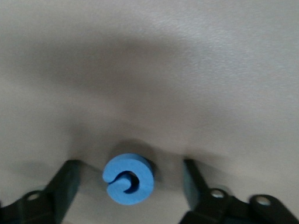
| measured depth of the round blue letter @ 128,178 (millimetres) | 138 |
